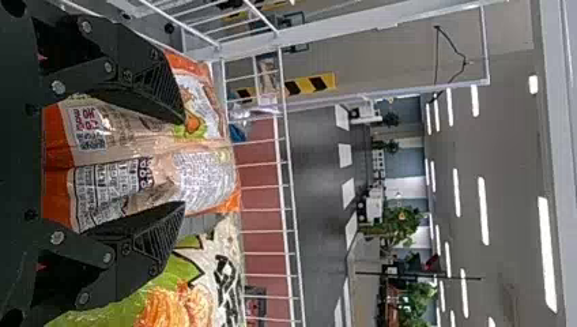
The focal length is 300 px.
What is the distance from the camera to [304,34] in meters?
0.329

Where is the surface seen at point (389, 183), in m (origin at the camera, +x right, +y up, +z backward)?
(3.674, -0.761, -10.695)

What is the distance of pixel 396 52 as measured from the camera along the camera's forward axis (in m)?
1.792

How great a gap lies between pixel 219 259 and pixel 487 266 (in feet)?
21.554

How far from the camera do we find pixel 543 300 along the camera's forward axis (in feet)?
11.118

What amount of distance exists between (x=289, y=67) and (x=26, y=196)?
2.054 meters

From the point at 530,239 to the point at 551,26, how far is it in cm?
457.7

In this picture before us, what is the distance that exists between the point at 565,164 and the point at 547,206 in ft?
0.143

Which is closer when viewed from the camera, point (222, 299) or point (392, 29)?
point (222, 299)

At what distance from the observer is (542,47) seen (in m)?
0.263

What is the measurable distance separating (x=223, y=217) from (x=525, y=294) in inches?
196.39

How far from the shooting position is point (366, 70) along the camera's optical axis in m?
1.855

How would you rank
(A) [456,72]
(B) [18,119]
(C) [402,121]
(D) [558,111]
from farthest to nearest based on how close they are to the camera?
(C) [402,121] → (A) [456,72] → (D) [558,111] → (B) [18,119]

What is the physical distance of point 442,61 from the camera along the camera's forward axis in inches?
67.51

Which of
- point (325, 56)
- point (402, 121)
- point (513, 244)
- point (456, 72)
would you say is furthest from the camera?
point (402, 121)

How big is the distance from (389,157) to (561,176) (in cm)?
1099.3

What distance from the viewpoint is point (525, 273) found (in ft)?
12.497

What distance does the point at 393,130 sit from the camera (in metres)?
10.561

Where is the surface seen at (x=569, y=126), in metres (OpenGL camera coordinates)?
(0.248, 0.032, -0.258)

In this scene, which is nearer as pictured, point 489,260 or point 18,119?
point 18,119

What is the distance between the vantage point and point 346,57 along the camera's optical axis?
1896mm

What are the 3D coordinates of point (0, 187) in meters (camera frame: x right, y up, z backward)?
(-0.088, -0.008, -0.089)

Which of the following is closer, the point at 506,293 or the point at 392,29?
the point at 392,29
